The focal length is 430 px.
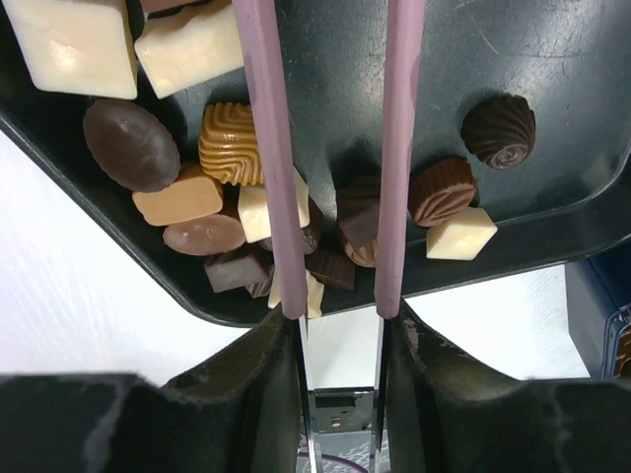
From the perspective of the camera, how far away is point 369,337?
12.43 inches

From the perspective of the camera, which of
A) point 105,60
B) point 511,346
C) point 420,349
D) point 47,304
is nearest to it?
point 420,349

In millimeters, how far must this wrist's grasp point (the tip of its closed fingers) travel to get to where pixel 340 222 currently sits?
39

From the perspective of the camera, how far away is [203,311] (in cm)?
21.9

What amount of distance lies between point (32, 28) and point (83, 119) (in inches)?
1.40

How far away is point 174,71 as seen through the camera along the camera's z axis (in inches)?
4.89

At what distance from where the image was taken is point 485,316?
308 mm

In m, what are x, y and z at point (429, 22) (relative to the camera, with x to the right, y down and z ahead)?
(0.038, -0.071, 0.138)

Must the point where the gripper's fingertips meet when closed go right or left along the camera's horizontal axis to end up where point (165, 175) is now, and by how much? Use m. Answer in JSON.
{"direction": "left", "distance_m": 0.063}

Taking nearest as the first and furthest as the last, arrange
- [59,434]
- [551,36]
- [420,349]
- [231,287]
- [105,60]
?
1. [59,434]
2. [420,349]
3. [105,60]
4. [551,36]
5. [231,287]

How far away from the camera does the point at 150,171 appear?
0.153 metres

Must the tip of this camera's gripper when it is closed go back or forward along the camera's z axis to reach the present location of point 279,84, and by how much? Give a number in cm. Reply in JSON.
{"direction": "back", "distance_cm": 5.9}

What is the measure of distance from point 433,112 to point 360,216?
50 mm

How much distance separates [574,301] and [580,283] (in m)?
0.044

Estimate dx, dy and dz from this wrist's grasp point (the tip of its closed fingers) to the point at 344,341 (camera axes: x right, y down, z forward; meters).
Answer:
(0.012, 0.059, 0.168)

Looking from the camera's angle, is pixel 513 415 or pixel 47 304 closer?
pixel 513 415

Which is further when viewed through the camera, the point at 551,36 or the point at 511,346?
the point at 511,346

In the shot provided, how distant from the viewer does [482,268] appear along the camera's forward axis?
219 millimetres

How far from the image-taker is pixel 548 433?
0.031 meters

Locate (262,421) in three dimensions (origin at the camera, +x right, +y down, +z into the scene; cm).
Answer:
(-0.8, 2.9, 6.7)

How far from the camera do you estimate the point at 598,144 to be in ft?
0.605

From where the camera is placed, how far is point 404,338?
3.64 inches

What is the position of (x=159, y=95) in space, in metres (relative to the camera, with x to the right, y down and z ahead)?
(-0.046, -0.042, 0.129)

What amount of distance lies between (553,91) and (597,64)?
17mm

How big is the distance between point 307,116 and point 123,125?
63 millimetres

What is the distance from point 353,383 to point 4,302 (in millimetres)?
266

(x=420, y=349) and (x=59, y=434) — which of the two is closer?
(x=59, y=434)
